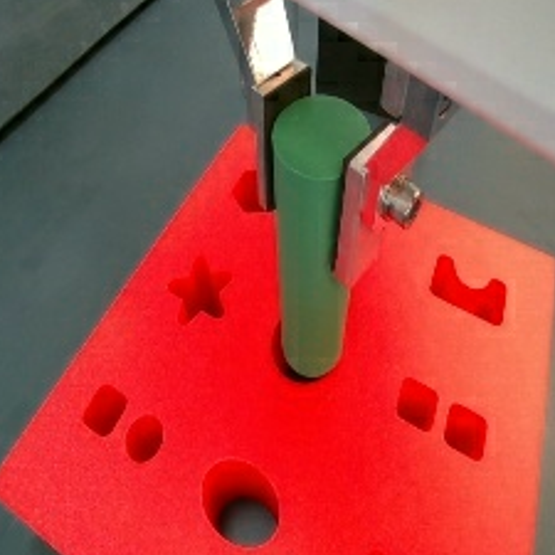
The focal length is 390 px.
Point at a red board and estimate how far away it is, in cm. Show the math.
Location: (410, 467)
Edges: (95, 332), (536, 510)
Apparent span = sqrt((536 - 95)**2 + (510 - 332)**2) = 476 px
True span ~ 22.9 cm
Distance from the camera = focal length * true span / apparent span = 390 * 22.9 / 476 = 18.8 cm
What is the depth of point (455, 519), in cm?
17.0
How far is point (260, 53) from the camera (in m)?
0.12
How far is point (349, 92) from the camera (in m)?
0.38
